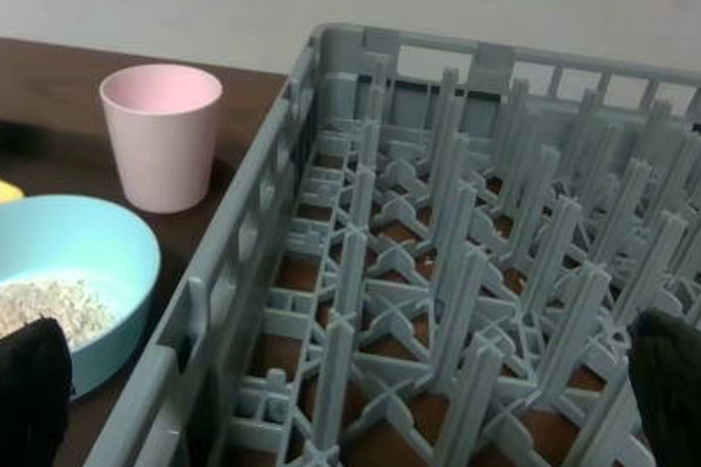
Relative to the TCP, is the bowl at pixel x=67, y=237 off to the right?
no
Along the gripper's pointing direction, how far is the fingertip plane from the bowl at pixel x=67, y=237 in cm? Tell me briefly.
Around 19.8 cm forward.
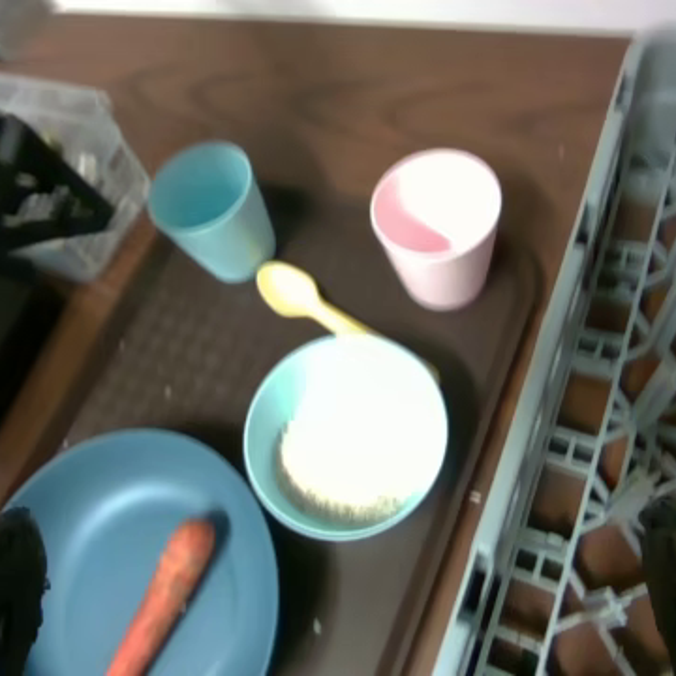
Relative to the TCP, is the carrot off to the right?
no
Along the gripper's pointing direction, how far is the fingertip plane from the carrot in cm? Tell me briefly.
Around 20.9 cm forward.
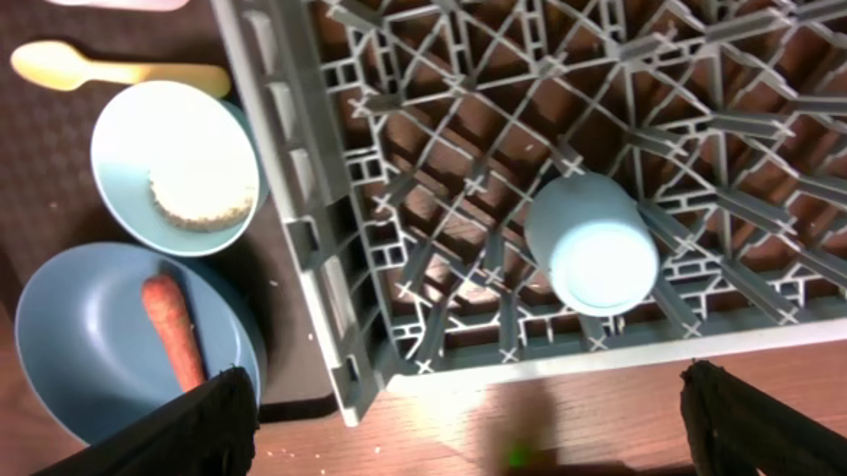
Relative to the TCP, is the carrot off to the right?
no
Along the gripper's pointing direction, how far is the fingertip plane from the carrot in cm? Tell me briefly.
Around 24.5 cm forward.
